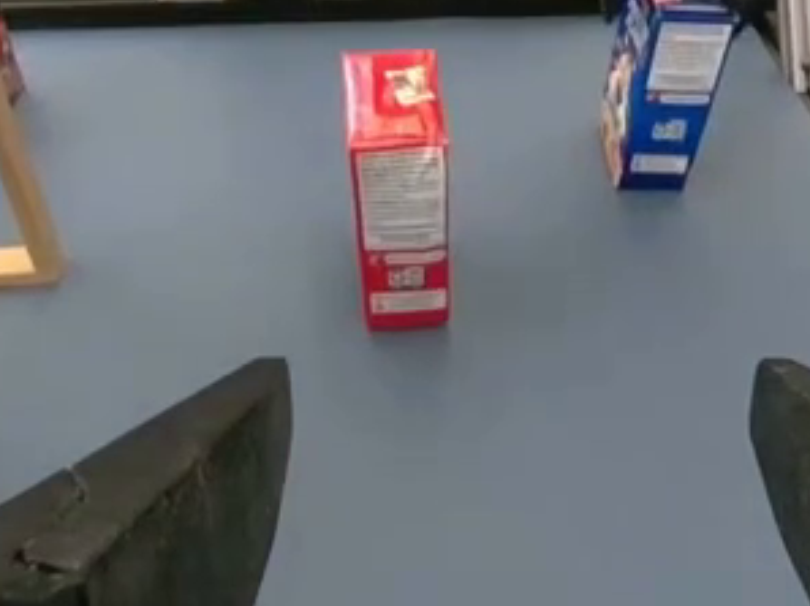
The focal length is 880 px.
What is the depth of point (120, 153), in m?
0.53
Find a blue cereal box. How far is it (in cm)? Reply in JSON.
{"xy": [675, 17], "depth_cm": 44.5}
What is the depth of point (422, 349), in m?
0.43
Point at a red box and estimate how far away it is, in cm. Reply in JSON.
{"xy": [398, 134], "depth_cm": 35.8}
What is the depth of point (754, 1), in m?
0.45
